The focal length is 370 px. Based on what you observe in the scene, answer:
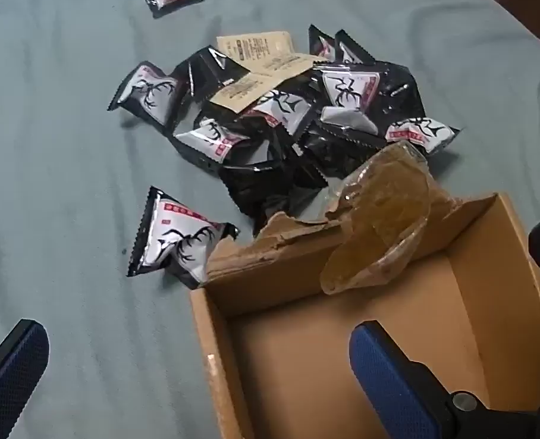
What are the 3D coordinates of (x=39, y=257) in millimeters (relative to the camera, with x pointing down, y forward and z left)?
(30, 237, 172)

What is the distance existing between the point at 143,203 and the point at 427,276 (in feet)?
0.695

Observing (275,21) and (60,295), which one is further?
(275,21)

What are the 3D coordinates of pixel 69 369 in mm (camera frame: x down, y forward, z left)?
(101, 201, 127)

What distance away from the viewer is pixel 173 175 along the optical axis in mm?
273

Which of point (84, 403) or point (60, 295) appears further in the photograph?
point (60, 295)

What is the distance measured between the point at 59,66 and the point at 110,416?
37.3cm

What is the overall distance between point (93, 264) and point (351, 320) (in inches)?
7.09

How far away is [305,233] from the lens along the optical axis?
0.158m

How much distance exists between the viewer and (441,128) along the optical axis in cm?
25.9

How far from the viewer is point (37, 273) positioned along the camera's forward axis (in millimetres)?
230

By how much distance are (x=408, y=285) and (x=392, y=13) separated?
13.06 inches

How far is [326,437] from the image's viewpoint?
19.3 cm

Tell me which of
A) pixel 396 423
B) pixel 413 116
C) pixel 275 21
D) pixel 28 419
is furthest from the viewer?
pixel 275 21

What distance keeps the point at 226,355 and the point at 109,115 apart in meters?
0.244

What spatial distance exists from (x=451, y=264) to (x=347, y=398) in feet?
0.381

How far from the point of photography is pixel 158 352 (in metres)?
0.211

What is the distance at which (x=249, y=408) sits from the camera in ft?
0.658

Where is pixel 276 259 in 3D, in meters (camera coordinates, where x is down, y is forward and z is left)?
(0.017, 0.160, -0.003)

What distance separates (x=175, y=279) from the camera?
234mm

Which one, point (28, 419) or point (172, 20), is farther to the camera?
point (172, 20)

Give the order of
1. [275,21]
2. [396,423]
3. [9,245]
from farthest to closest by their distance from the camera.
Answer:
1. [275,21]
2. [9,245]
3. [396,423]

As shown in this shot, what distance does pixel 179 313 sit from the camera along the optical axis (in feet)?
0.734
